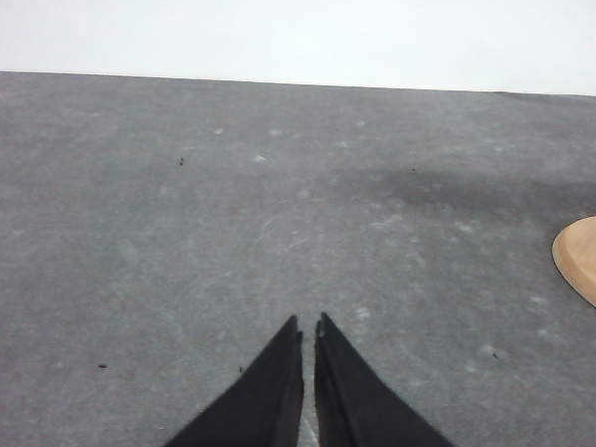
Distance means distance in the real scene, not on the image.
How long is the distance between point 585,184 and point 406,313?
0.994 feet

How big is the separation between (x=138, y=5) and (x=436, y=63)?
0.44 m

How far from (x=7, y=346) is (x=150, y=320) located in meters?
0.07

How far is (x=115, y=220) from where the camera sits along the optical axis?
362 millimetres

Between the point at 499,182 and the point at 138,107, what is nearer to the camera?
the point at 499,182

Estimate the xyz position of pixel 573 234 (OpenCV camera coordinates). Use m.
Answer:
(0.220, 0.009, 0.363)

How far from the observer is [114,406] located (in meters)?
0.23

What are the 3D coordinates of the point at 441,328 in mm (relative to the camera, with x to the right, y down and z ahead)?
(89, 66, 283)

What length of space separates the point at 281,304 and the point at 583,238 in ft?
0.81

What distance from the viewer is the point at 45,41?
647mm

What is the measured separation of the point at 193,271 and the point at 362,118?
36.3 centimetres

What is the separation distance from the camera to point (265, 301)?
295 millimetres

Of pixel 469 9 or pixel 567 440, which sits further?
pixel 469 9

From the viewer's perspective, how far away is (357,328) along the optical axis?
0.917 feet

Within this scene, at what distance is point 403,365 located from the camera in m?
0.26

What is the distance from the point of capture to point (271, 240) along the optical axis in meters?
0.35

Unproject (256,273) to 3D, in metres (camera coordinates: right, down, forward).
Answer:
(-0.029, 0.035, 0.318)

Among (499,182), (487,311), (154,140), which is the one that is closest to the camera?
(487,311)

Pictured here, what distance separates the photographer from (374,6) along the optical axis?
2.122 feet

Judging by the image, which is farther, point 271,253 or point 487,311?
point 271,253

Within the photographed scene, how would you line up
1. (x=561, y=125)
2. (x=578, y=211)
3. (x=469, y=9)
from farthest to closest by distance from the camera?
(x=469, y=9)
(x=561, y=125)
(x=578, y=211)

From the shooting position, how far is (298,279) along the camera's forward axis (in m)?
0.32

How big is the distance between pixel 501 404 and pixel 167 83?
59.3 centimetres
